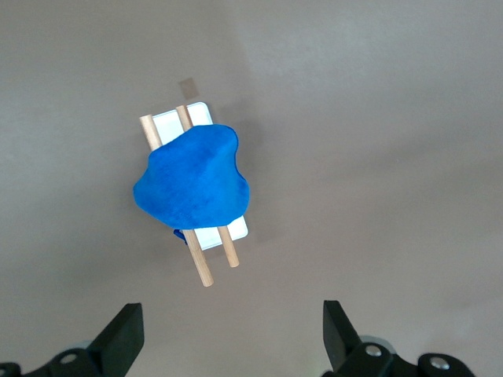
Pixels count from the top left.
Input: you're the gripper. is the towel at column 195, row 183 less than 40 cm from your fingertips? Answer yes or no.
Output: Yes.
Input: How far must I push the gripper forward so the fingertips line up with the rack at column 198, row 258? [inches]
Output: About 9.5 in.
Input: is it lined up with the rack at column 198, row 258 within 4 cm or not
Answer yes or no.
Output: No.
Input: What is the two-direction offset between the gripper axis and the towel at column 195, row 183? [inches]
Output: 2.5 in to the left and 2.1 in up.
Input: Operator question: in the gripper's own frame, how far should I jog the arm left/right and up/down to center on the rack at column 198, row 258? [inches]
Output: 2.5 in to the left and 1.9 in down.
